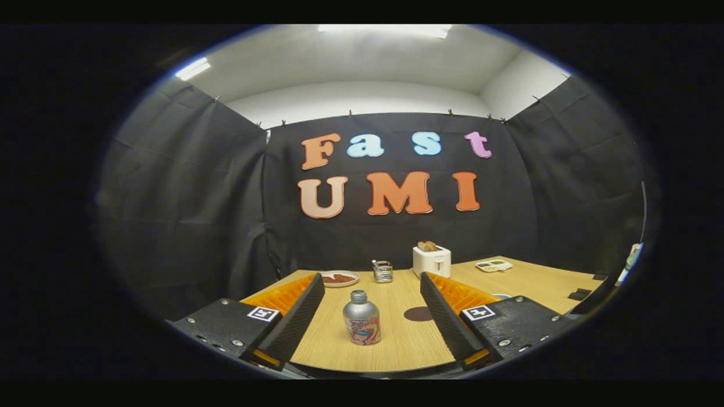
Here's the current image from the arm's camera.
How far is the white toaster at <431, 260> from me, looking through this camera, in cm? 67.8 centimeters
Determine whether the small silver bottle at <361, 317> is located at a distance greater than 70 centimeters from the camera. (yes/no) no
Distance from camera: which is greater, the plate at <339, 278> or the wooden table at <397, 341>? the plate
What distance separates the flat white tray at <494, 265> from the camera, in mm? 729 millimeters
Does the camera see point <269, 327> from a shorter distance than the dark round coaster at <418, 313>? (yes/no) yes
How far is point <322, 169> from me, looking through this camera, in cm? 114.6 centimeters
